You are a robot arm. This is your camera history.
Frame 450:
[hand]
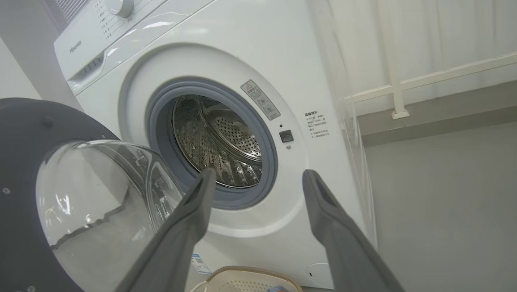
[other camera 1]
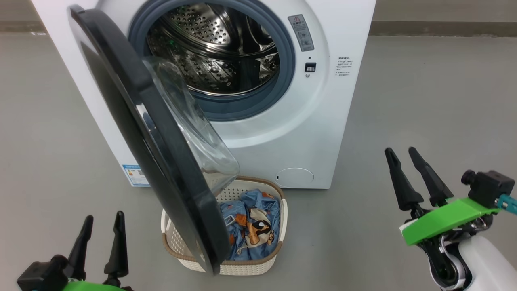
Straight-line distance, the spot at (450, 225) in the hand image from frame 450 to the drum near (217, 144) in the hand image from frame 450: 75.3 centimeters.
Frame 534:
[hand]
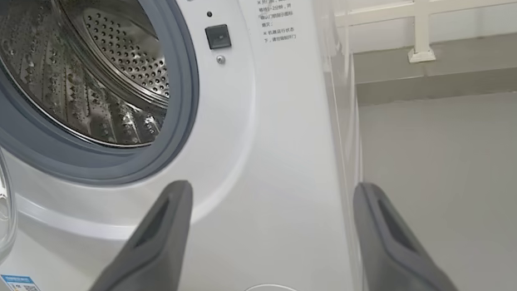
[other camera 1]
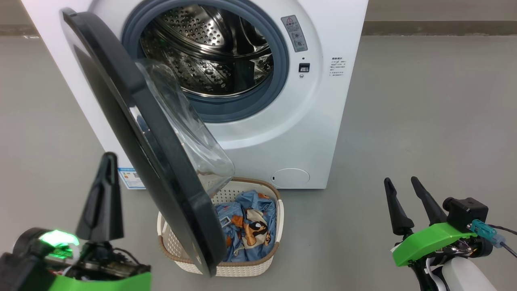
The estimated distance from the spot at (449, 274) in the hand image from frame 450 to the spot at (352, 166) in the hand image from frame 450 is 40.9 centimeters.
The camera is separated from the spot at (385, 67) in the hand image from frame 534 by 115.0 centimeters.
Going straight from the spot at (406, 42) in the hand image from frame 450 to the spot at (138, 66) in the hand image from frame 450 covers 104.2 centimeters.
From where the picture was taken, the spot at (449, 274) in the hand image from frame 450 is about 50.4 centimeters away.
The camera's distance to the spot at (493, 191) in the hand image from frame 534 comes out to 77.4 centimeters.
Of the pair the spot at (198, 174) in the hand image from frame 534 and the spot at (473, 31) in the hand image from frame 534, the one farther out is the spot at (473, 31) in the hand image from frame 534.
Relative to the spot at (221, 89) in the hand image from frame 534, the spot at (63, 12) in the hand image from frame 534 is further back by 32.1 centimeters.
